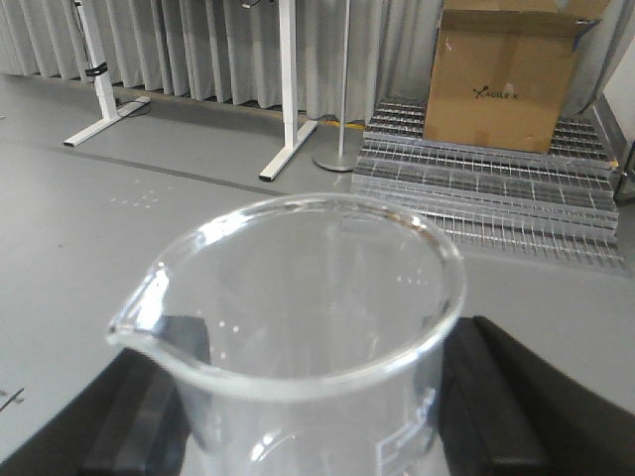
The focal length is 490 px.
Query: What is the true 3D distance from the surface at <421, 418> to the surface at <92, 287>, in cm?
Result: 166.9 centimeters
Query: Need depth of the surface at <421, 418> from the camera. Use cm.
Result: 11.5 centimeters
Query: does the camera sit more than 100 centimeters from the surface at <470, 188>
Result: yes
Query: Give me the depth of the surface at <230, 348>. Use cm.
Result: 21.1 centimeters
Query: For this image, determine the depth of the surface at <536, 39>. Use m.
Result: 1.752 meters
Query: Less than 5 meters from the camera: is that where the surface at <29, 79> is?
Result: yes
